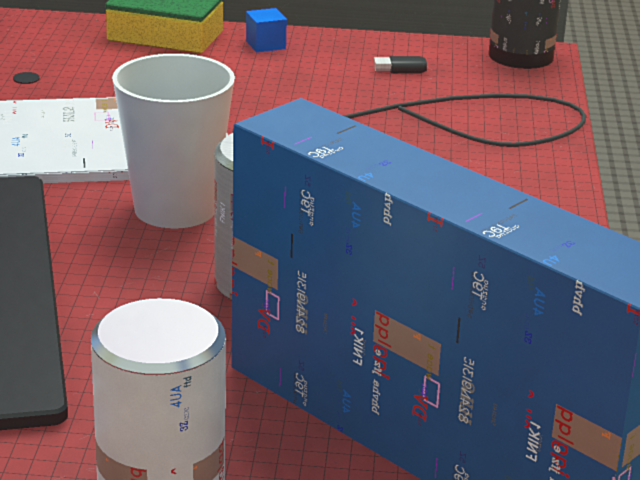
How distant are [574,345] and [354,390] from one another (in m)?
0.180

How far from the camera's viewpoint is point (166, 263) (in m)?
1.134

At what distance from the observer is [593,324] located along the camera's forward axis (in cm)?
78.4

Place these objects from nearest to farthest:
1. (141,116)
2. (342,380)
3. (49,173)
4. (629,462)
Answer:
(629,462), (342,380), (141,116), (49,173)

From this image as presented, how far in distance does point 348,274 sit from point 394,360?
5.7cm

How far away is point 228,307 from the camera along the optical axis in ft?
3.555

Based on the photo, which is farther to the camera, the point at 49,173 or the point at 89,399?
the point at 49,173

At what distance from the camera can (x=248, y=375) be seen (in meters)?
1.007

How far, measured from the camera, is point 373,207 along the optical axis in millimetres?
869

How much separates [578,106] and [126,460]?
695 mm

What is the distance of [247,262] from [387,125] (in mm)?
420

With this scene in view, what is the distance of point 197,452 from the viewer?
2.813 ft

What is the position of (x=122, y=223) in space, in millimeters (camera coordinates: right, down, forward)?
(-151, -13, 1185)

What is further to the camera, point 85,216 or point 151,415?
point 85,216

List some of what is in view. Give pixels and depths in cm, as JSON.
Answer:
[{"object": "cup", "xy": [173, 134], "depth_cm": 113.1}, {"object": "can", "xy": [159, 392], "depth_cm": 82.8}]

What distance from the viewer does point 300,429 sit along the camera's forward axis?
961 mm

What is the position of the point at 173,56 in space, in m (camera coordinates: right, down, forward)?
(-0.113, -0.141, 1.191)

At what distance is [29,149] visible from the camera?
4.167ft
